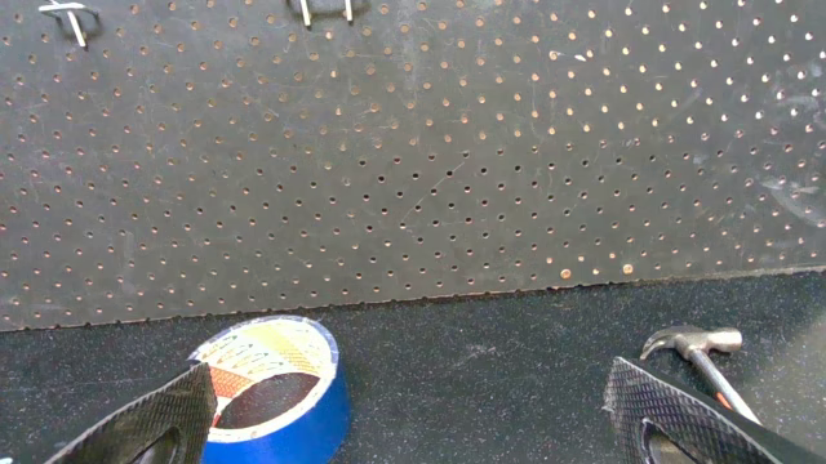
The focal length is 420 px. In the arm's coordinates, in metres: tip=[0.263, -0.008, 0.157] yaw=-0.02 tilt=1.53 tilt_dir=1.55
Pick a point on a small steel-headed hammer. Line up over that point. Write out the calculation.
Small steel-headed hammer: pixel (691, 347)
Where the gripper would land: below the picture
Offset right in the picture ≈ 0.171 m
Offset up in the picture ≈ 0.131 m
Picture right, in the arm's axes = (cos(yaw), sin(yaw)) = (cos(-0.02), sin(-0.02)) = (1.000, -0.020)
Picture up, in the arm's axes = (-sin(yaw), cos(yaw)) = (0.020, 1.000)
Move = offset right * picture right + offset up * picture up = 0.171 * (1.000, -0.020) + 0.131 * (0.020, 1.000) = (0.174, 0.128) m
Goal = tip + move = (0.263, -0.008) + (0.174, 0.128) = (0.437, 0.120) m
Length of the move = sqrt(0.174^2 + 0.128^2) = 0.216 m
Lined up to begin with (within 0.02 m)? 0.216 >= 0.02, so no
